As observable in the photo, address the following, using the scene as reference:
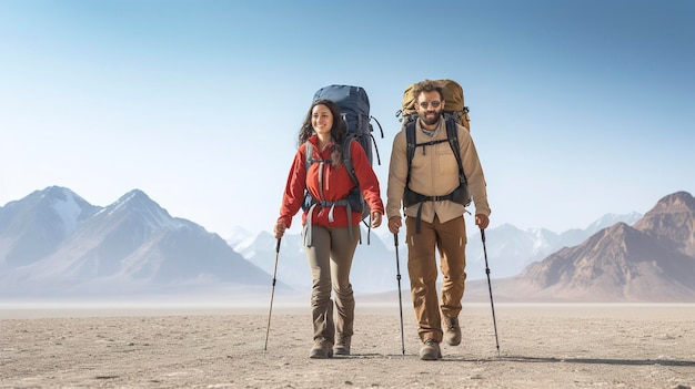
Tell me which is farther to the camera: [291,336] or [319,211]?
[291,336]

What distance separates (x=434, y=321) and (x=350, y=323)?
92 cm

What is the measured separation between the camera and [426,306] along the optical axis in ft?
23.2

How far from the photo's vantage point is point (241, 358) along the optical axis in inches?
294

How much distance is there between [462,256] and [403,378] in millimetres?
2017

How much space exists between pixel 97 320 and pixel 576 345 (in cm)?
1223

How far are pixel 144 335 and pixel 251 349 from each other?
3.88m

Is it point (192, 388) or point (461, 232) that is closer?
point (192, 388)

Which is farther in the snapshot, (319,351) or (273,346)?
(273,346)

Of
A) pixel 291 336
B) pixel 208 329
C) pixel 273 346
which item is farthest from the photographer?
pixel 208 329

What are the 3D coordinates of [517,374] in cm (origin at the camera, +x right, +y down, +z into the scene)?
(143, 151, 600)

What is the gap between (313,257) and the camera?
287 inches

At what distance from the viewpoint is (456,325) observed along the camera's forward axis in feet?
24.7

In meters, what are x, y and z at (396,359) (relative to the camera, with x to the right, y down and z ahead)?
(0.50, 1.66, 7.14)

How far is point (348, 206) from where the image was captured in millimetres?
7242

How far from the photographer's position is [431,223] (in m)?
7.25

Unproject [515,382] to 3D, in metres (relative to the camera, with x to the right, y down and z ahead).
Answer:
(1.29, 1.45, 5.48)

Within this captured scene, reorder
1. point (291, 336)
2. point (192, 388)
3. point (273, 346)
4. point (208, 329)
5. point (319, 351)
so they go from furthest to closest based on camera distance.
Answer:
1. point (208, 329)
2. point (291, 336)
3. point (273, 346)
4. point (319, 351)
5. point (192, 388)

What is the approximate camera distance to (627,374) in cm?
607

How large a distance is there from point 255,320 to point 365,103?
1037 cm

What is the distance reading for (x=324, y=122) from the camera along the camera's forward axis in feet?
24.4

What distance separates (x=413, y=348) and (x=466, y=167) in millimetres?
2713

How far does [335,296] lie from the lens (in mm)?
7555
